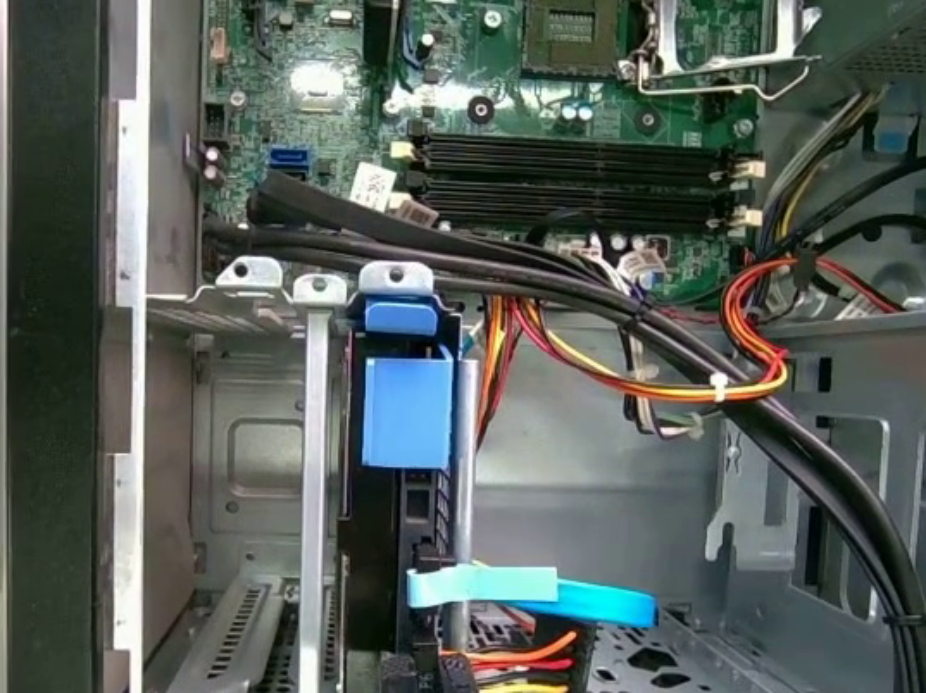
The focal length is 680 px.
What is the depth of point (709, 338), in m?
0.308
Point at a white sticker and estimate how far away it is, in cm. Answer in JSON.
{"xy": [373, 183], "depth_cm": 23.0}
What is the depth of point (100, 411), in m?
0.145
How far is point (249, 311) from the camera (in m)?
0.202
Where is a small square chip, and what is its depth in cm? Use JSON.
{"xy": [568, 26], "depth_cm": 29.6}
